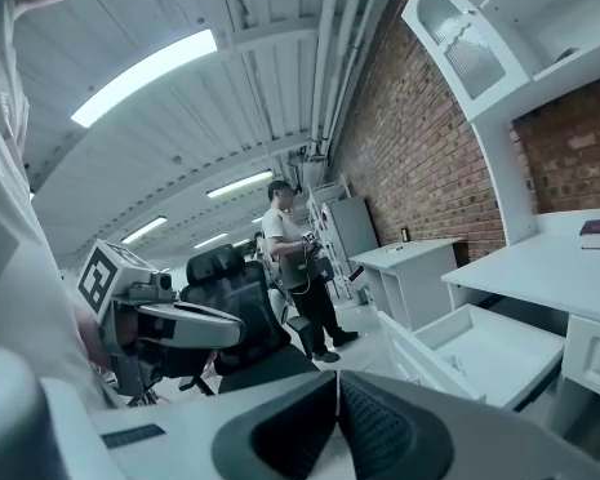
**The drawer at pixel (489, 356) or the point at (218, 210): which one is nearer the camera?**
The drawer at pixel (489, 356).

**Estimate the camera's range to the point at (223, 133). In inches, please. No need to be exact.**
103 inches.

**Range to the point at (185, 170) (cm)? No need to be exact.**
300 centimeters.

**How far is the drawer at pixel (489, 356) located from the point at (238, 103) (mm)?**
2987 millimeters.

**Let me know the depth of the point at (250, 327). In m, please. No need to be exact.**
1.07 meters.

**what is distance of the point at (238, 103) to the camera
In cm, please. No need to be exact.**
219 centimeters.

